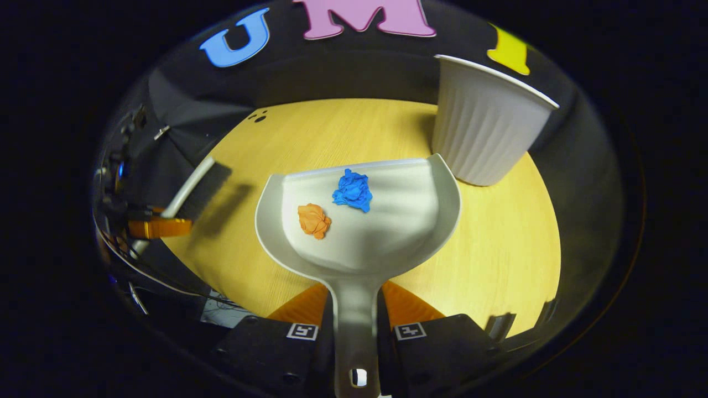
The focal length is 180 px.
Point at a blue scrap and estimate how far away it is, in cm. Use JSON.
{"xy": [352, 190], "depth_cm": 17.7}
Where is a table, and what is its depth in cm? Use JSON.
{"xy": [498, 260], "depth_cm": 16.4}
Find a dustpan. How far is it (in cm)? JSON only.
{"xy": [387, 221], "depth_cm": 16.8}
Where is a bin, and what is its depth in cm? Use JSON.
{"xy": [487, 127], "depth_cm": 14.9}
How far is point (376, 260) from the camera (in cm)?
15.0
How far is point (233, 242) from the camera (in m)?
0.22
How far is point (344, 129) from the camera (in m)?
0.35
